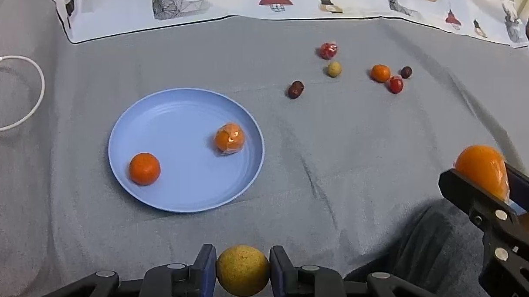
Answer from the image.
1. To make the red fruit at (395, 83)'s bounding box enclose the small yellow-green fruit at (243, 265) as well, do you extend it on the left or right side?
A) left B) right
A
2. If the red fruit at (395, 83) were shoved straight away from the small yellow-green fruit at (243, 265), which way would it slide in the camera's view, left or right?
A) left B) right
B
